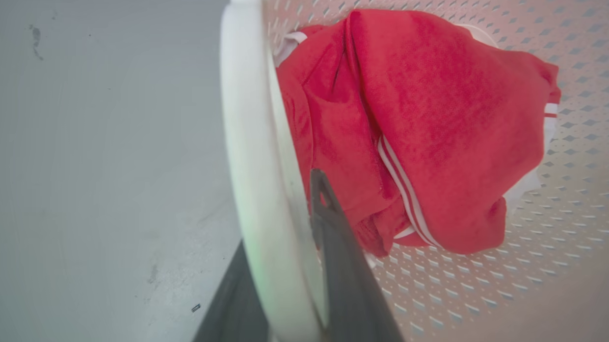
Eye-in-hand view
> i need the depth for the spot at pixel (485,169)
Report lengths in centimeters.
18.5 centimeters.
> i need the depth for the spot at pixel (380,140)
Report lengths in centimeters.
20.3 centimeters.
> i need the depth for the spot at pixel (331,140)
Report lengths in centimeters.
18.9 centimeters.
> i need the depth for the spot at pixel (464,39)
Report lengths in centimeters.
18.6 centimeters.
